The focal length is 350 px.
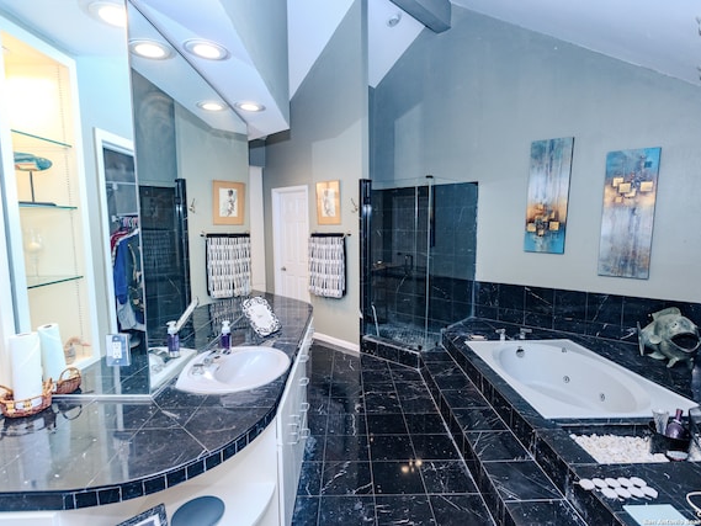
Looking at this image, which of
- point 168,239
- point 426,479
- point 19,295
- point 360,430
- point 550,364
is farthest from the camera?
point 550,364

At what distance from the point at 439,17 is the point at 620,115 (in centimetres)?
221

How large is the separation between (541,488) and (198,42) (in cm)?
273

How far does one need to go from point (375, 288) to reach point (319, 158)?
181cm

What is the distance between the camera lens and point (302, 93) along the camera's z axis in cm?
469

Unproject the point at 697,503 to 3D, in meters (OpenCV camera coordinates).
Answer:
(1.46, 1.01, 1.47)

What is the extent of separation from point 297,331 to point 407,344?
80.5 inches

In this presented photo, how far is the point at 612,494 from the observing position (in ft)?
5.02

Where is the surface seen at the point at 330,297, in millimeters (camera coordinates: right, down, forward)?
(-252, 447, 4570)

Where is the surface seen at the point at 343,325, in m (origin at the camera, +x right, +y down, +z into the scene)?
(-0.09, 0.81, 4.54)

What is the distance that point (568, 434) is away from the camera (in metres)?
2.02

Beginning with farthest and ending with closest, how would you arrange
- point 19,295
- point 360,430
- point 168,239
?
point 360,430
point 168,239
point 19,295

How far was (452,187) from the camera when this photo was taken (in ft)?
14.2

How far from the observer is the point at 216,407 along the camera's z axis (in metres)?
1.42

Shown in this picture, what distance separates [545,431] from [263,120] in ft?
9.43

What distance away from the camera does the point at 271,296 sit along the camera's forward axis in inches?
131

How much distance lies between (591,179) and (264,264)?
406 centimetres

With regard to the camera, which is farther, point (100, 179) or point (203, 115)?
point (203, 115)

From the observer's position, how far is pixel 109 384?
1.55 m

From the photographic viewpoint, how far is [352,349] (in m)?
4.44

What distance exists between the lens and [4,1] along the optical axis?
129 cm

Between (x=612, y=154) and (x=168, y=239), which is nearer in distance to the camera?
(x=168, y=239)

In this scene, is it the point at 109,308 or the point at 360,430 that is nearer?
the point at 109,308
